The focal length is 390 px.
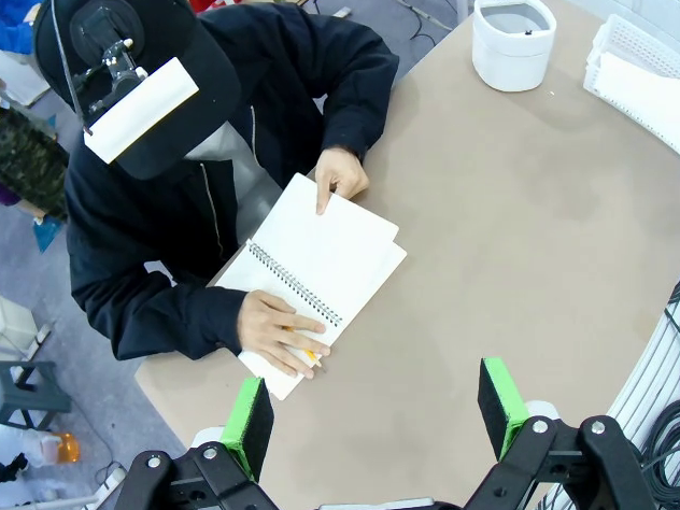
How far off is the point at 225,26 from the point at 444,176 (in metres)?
0.398

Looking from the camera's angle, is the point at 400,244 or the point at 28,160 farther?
the point at 28,160

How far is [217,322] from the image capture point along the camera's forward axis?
1.706ft

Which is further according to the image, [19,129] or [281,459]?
[19,129]

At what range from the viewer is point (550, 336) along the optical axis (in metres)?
0.478

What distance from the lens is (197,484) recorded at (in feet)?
0.258

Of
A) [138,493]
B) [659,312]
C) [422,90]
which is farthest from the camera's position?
[422,90]

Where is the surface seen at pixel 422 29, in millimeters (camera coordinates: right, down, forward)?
(451, -1238, 1863)

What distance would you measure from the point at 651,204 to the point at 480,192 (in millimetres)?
308

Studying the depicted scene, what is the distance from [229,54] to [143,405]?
1.530 m

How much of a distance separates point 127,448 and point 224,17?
5.666 feet

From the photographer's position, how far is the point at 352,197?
60.4 cm

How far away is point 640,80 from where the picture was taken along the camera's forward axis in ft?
1.828

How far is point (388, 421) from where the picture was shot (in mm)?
490

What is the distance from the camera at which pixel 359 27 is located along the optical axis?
58.1 cm

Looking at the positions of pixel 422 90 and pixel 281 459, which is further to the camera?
pixel 422 90

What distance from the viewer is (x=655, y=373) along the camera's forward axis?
20.78 inches

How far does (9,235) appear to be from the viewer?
6.683 feet

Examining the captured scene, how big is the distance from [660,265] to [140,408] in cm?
182.7

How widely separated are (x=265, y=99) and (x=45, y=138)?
4.762 ft

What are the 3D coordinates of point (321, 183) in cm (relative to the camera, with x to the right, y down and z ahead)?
(-2.7, -10.4, 55.8)

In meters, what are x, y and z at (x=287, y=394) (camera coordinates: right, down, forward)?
(-0.074, 0.198, 0.527)

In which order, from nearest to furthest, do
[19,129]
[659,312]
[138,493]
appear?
[138,493] < [659,312] < [19,129]
